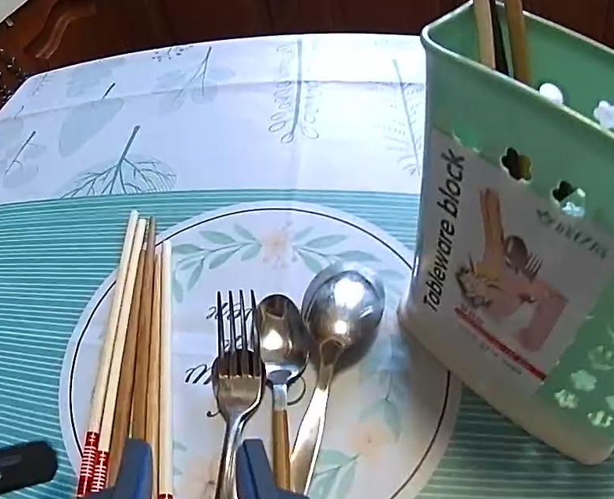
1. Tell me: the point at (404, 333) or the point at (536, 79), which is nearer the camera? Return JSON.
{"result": "point at (536, 79)"}
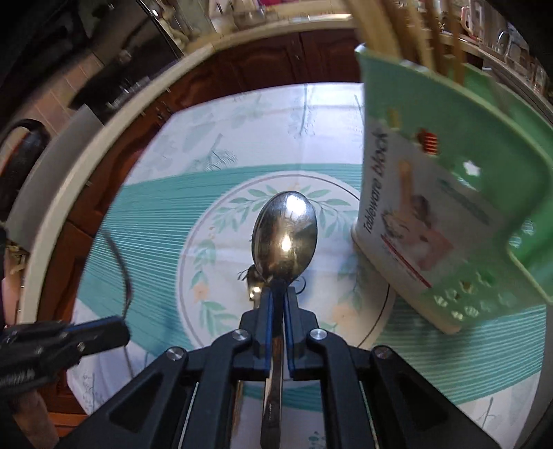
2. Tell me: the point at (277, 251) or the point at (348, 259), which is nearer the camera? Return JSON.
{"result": "point at (277, 251)"}
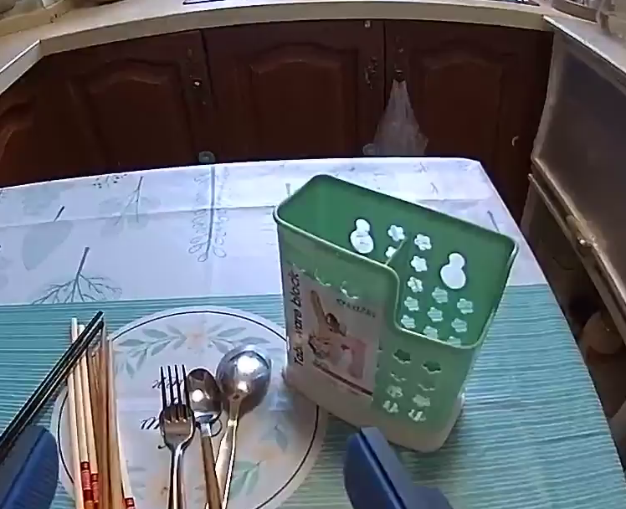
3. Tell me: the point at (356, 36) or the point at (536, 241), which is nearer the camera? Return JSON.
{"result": "point at (356, 36)"}
